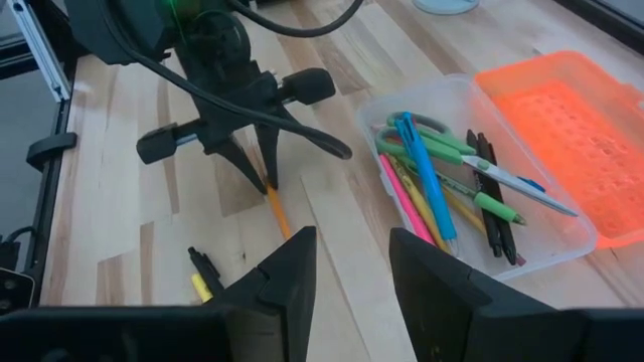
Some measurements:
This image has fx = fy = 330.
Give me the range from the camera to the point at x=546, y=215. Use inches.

About 11.4 inches from the camera.

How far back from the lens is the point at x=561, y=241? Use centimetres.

Estimated at 27.6 centimetres.

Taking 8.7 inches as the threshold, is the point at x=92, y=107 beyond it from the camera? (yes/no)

yes

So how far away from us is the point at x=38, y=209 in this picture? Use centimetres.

It's 37.0 centimetres away.

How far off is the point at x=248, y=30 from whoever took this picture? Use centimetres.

I'd say 52.9 centimetres.

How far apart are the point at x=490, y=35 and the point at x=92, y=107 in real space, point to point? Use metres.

Straight line: 0.573 metres.

